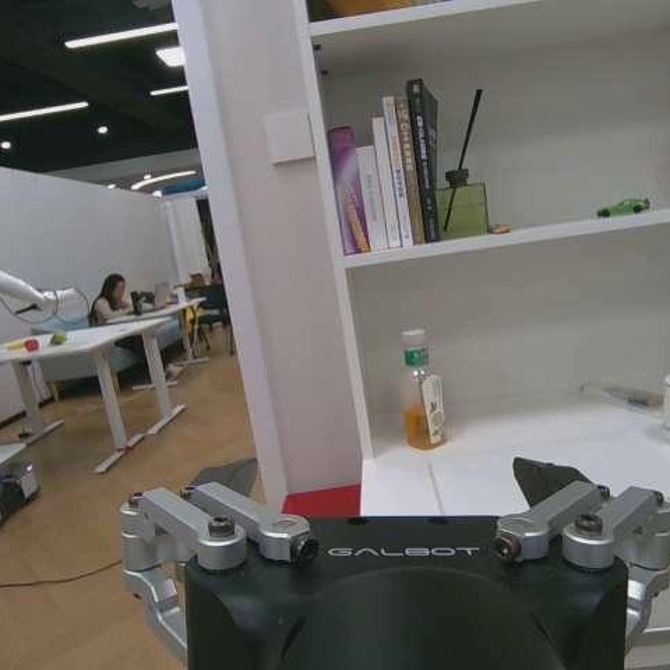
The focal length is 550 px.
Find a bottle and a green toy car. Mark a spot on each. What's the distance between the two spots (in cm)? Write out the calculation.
Bottle: at (419, 387), depth ~ 92.6 cm
Green toy car: at (630, 205), depth ~ 92.1 cm
Difference across the image ~ 47.0 cm
Depth difference = 92.6 - 92.1 = 0.5 cm
Straight-line distance = sqrt(difference across the image**2 + depth difference**2) = sqrt(47.0**2 + 0.5**2) = 47.0 cm
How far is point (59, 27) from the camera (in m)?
5.132
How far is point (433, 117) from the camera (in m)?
0.975
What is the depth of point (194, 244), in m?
5.689
